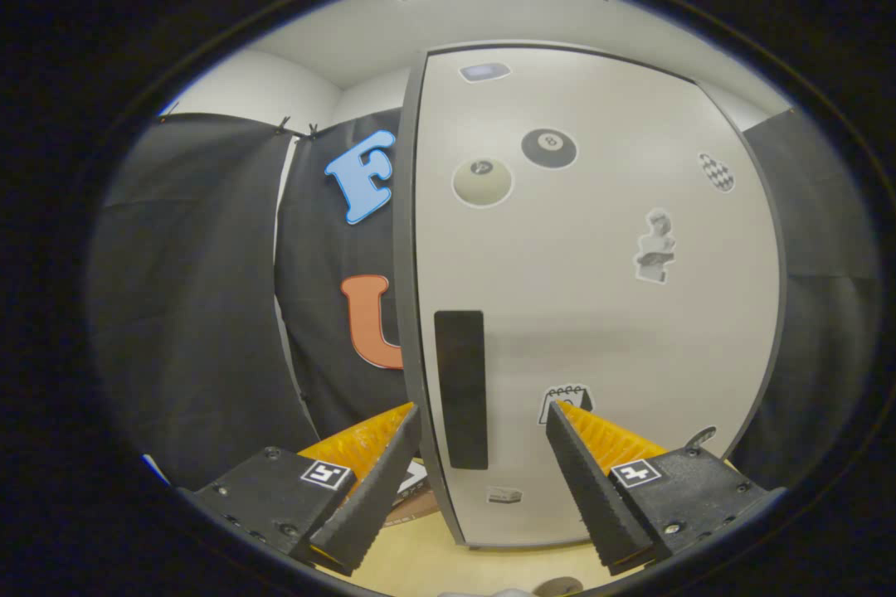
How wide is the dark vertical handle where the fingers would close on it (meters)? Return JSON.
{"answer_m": 0.034}
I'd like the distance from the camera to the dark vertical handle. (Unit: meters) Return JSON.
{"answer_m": 0.190}
